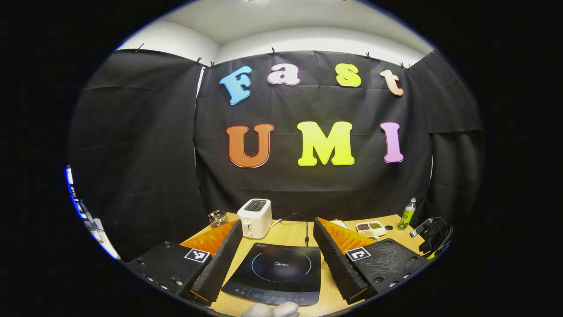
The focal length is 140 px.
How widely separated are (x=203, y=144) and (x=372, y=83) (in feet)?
4.399

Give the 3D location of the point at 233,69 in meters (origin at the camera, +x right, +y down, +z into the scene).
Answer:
(-0.370, -0.819, 0.839)

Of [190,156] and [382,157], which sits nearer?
[382,157]

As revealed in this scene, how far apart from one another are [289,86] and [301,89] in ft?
0.288

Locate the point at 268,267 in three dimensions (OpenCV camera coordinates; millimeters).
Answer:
(-39, 410, 350)

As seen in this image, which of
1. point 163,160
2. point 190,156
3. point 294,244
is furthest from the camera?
point 190,156

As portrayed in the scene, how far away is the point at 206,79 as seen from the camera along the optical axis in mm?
871

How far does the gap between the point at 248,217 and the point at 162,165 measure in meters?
0.636

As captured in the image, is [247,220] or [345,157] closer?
[247,220]

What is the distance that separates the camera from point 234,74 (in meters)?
0.838

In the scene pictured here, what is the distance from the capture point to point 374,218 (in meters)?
0.653

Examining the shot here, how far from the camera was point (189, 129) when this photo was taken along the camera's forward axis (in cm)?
81.4

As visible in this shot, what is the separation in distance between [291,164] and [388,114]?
0.797 metres

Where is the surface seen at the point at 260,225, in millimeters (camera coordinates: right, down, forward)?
(-89, 326, 567)

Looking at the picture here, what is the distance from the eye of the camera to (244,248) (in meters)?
0.504

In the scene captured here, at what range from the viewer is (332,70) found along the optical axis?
2.455 feet

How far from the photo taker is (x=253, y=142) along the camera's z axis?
2.821 feet

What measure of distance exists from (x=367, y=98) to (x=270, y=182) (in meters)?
0.920

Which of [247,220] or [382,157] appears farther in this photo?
[382,157]

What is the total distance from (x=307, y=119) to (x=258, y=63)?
2.113ft

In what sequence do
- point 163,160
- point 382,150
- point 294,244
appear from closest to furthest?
point 294,244, point 163,160, point 382,150

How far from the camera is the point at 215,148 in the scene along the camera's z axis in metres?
0.895

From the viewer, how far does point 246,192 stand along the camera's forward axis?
88.8cm
